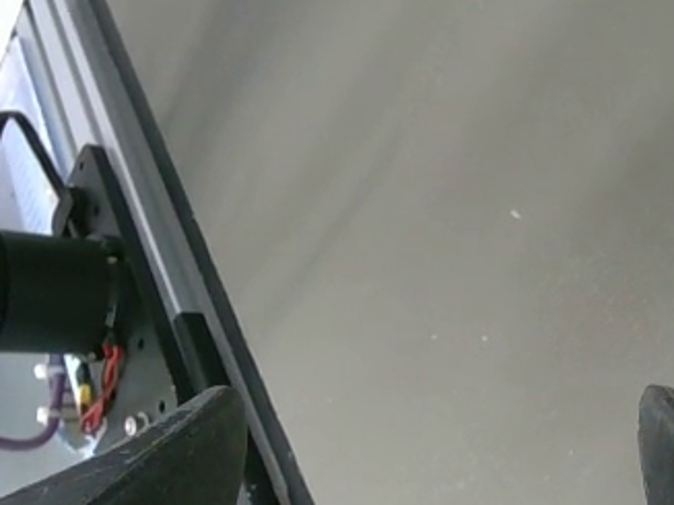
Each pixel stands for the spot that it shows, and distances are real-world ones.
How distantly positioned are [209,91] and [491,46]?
19.1cm

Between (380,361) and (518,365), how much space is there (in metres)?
0.065

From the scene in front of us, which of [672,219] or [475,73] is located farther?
[475,73]

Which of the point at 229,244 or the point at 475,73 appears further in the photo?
the point at 229,244

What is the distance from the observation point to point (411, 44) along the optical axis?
0.297 meters

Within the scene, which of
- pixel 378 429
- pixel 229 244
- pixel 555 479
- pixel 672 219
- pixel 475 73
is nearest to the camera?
pixel 672 219

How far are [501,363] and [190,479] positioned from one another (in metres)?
0.147

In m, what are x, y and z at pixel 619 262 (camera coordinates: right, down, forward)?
(0.078, 0.003, 0.215)

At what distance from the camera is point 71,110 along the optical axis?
1.828ft

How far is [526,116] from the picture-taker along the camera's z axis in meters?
0.248

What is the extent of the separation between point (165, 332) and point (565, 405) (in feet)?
0.772

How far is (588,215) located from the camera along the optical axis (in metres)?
0.225

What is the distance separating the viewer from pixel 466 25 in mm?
274

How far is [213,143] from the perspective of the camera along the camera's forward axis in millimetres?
410

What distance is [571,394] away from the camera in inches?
8.78

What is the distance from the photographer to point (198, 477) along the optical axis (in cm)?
12.3

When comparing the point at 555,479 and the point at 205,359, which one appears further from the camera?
the point at 205,359

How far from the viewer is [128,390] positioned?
42.6 cm

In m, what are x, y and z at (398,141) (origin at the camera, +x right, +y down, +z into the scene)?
(0.023, -0.040, 0.297)

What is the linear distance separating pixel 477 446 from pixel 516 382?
0.085ft

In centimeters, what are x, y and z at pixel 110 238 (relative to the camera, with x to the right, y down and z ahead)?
(-11.9, -0.7, 45.6)

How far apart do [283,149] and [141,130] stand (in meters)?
0.150

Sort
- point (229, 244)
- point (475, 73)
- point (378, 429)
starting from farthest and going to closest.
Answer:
point (229, 244), point (378, 429), point (475, 73)
